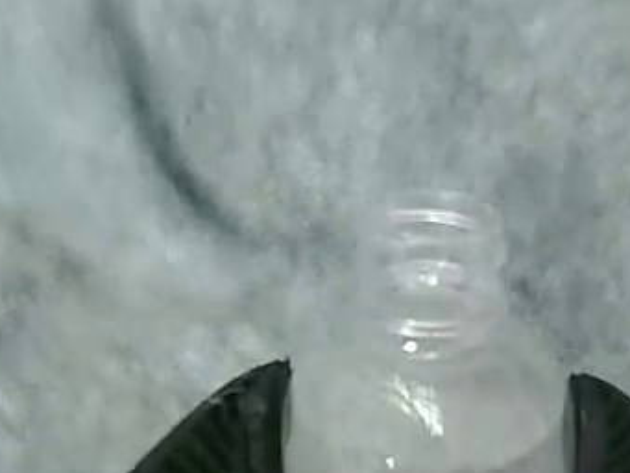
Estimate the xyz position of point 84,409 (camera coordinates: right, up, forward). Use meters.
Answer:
(-0.044, -0.033, 0.168)

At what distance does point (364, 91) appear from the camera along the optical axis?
0.483 feet

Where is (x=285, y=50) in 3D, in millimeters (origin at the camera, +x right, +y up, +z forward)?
(-5, 32, 147)

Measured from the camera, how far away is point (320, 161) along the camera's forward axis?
0.497ft

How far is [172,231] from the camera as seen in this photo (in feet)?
0.516

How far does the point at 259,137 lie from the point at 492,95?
0.138 feet

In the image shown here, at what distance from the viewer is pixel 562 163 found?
0.148m

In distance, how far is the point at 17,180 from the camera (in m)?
0.158

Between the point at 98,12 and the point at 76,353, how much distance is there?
0.063 m

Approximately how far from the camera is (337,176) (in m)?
0.152

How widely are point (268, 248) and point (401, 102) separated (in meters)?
0.036

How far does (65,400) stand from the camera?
0.552 ft

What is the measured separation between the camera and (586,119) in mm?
145
